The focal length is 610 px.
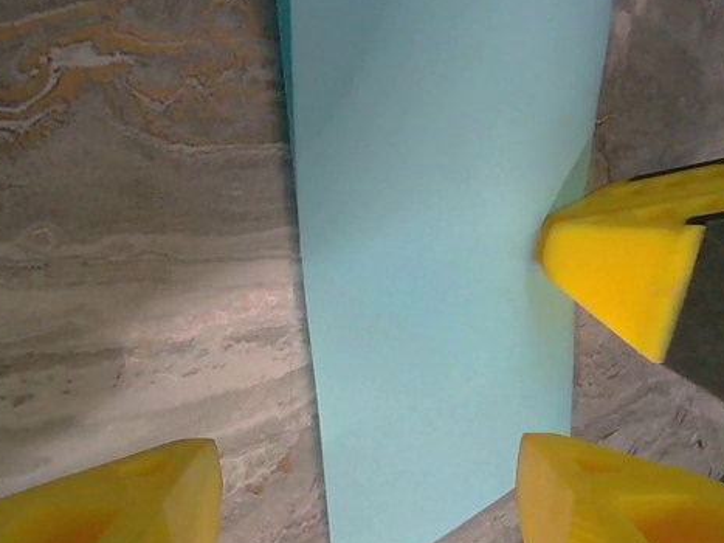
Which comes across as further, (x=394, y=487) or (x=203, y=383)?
(x=394, y=487)

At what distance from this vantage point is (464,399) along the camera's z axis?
171 millimetres

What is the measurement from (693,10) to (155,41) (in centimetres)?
17.6

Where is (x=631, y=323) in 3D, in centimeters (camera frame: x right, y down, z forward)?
(6.6, 1.3, 15.0)

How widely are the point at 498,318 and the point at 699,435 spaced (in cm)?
20.7

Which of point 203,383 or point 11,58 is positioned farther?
point 203,383

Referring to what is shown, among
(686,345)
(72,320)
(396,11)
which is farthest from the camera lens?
(686,345)

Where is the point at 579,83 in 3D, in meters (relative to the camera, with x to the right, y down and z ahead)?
(0.059, -0.051, 0.162)

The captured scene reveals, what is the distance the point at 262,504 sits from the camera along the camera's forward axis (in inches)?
5.31

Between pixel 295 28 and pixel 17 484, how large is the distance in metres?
0.089

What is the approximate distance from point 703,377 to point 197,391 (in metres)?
0.118

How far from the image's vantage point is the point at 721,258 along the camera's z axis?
137 mm

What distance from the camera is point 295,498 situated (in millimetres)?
141

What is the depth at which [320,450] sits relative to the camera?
0.462 feet

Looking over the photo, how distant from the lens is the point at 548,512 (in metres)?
0.081

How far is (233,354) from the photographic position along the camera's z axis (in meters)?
0.118

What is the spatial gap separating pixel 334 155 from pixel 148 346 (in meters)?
0.050

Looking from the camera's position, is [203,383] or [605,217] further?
[605,217]

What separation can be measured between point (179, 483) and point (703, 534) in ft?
0.204

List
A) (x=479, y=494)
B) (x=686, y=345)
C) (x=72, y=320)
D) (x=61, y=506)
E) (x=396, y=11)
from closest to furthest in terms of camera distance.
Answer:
(x=61, y=506)
(x=72, y=320)
(x=396, y=11)
(x=686, y=345)
(x=479, y=494)

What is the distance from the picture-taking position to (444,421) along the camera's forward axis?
0.551ft

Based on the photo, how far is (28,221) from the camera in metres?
0.088

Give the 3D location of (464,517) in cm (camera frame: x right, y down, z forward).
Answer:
(3.1, 7.5, 18.9)
